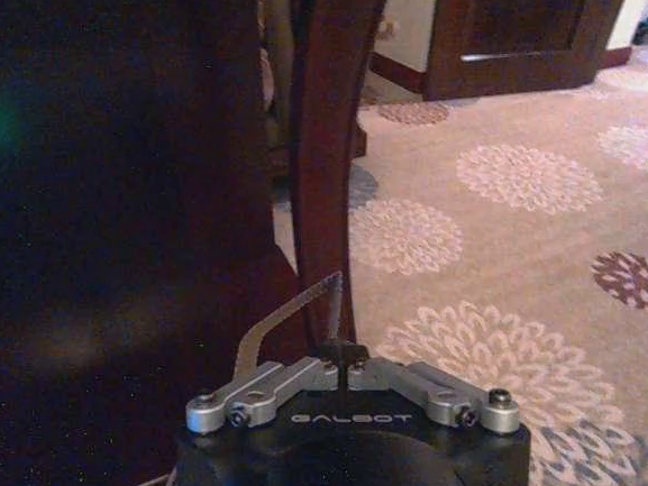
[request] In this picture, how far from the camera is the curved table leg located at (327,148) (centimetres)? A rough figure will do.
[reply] Around 48 centimetres.
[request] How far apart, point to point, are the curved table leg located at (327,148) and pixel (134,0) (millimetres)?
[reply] The distance is about 401 millimetres.
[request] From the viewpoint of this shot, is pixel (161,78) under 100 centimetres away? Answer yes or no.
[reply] Yes
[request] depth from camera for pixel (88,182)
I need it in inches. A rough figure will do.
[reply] Roughly 28 inches.
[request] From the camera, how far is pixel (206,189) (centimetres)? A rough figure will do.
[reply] Close to 83 centimetres.
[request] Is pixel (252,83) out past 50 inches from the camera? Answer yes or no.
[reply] No
